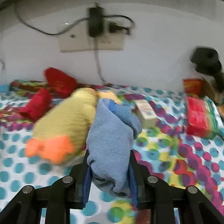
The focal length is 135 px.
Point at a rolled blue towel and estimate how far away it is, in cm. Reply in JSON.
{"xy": [112, 137], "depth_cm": 10.1}
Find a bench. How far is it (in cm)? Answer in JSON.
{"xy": [186, 152], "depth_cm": 22.3}
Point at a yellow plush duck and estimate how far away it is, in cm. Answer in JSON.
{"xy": [68, 124], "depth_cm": 19.4}
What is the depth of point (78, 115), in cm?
21.5
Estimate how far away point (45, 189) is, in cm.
7.0
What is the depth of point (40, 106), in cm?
29.2
